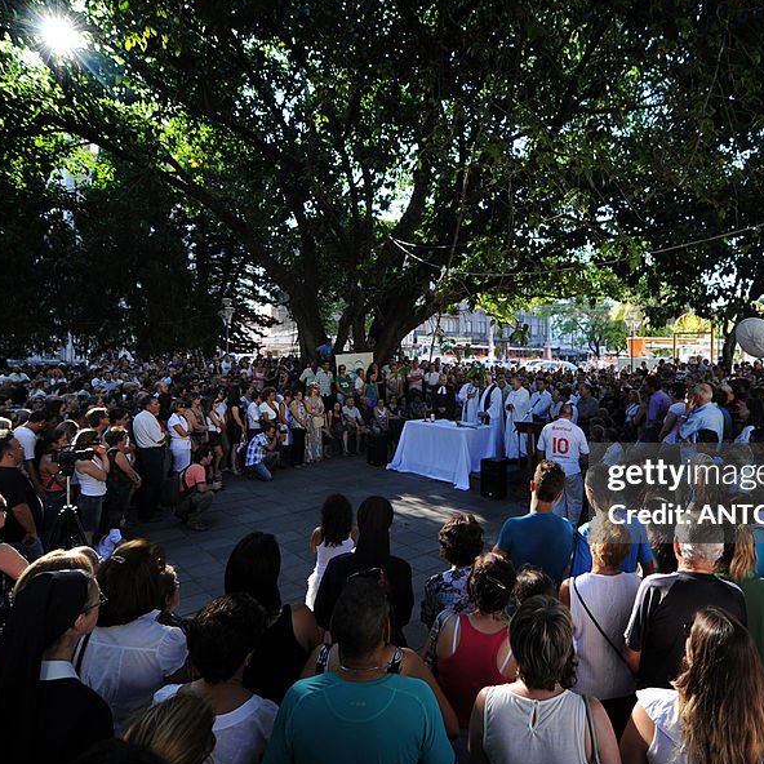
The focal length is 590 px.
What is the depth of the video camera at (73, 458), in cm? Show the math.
Edge pixels: (59, 470), (94, 448)
Actual size ≈ 39.5 cm
Size in pixels = √((94 − 59)² + (470 − 448)²) = 41 px
Depth = focal length × actual size / size in pixels = 590 × 39.5 / 41 = 568.4 cm
